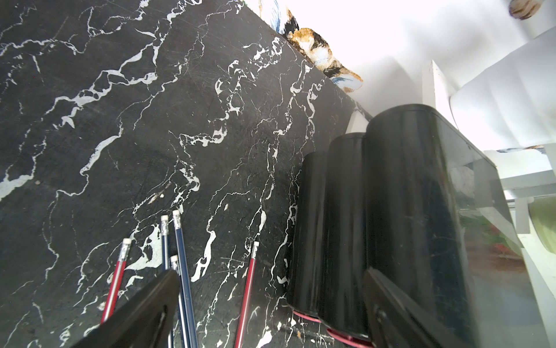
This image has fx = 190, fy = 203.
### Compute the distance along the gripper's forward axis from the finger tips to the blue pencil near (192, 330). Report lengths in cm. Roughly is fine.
About 4 cm along the axis.

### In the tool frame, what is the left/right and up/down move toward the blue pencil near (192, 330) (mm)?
Go 80 mm left and 134 mm down.

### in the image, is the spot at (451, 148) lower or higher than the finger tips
The spot at (451, 148) is higher in the image.

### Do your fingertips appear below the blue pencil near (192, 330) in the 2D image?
No.

